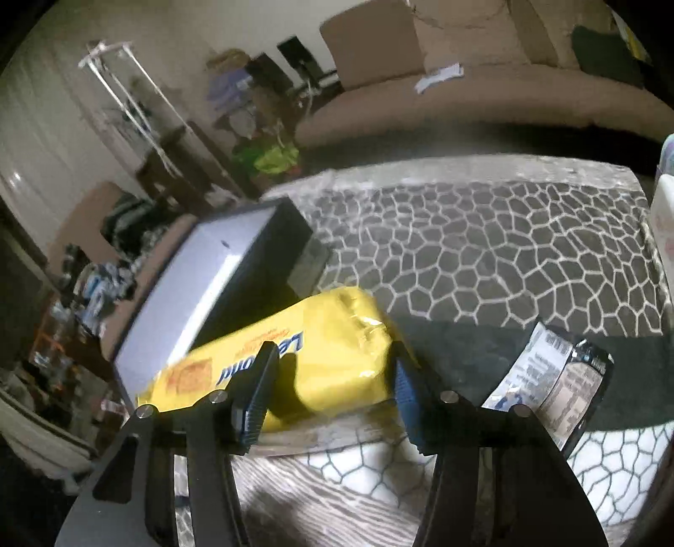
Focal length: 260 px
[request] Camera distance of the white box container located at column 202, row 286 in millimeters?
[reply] It's 496 mm away.
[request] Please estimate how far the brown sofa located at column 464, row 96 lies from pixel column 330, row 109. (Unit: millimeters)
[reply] Roughly 671 mm in a straight line.
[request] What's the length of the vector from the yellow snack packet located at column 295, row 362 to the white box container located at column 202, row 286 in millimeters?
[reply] approx 457 mm
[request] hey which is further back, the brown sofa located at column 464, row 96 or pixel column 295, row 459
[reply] I think the brown sofa located at column 464, row 96.
